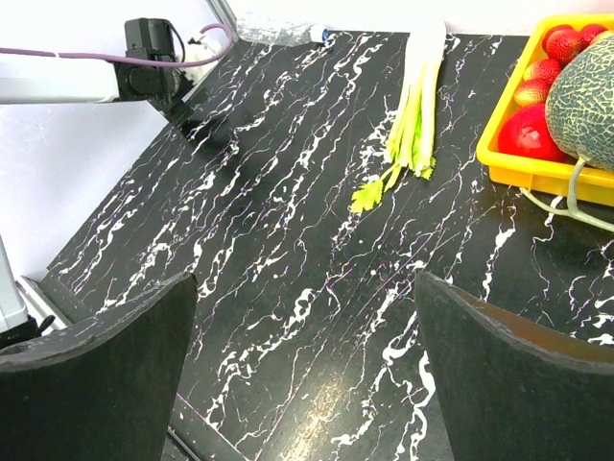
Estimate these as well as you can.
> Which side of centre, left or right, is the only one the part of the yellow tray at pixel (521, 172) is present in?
Right.
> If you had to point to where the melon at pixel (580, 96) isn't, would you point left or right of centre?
Left.
